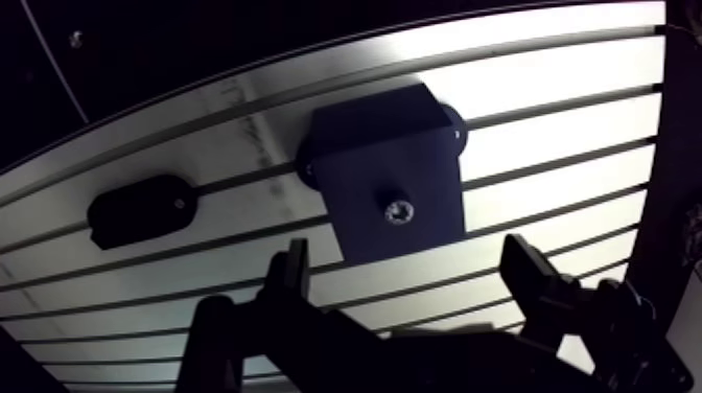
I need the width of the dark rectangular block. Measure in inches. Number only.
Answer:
3.0
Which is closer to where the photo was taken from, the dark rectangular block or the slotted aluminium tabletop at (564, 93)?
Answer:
dark rectangular block
